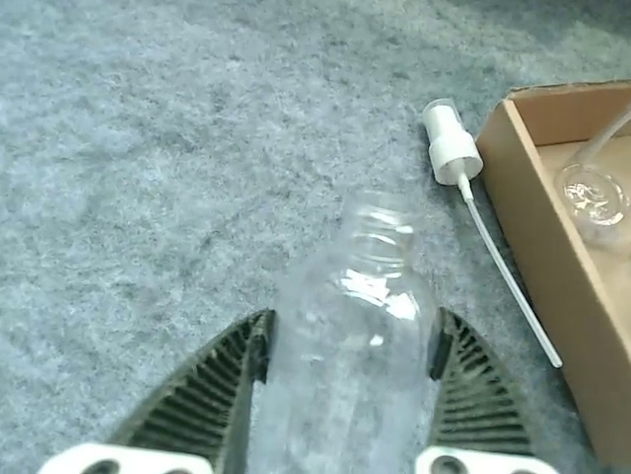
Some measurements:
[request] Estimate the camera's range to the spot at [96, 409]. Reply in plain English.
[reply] The spot at [96, 409] sits about 16.4cm away.
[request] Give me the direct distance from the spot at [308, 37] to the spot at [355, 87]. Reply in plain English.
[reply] Roughly 4.4cm.
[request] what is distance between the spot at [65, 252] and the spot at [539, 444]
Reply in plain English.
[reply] It's about 18.6cm.
